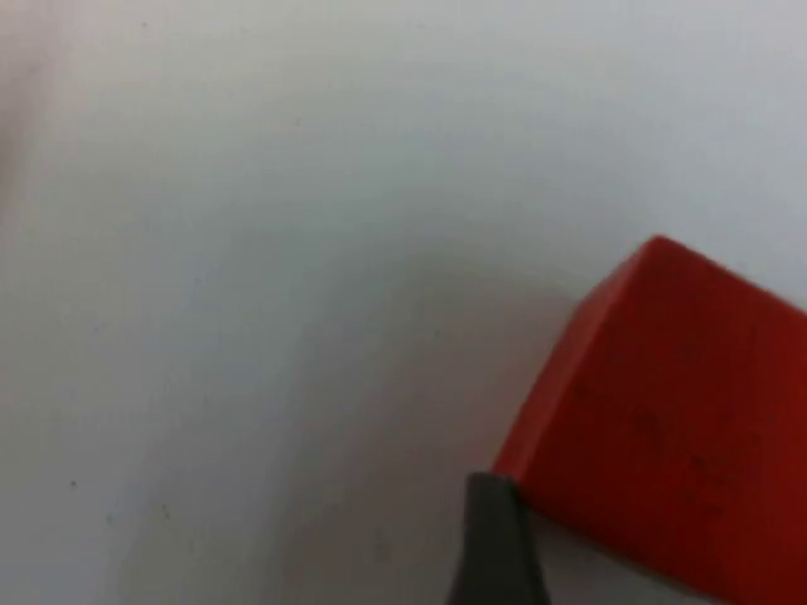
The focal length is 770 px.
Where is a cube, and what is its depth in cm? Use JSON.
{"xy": [668, 403], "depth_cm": 11.6}
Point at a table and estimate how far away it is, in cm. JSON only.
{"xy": [252, 252], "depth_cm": 17.3}
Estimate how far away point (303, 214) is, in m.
0.175
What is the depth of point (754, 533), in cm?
11.2
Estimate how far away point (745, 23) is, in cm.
18.4
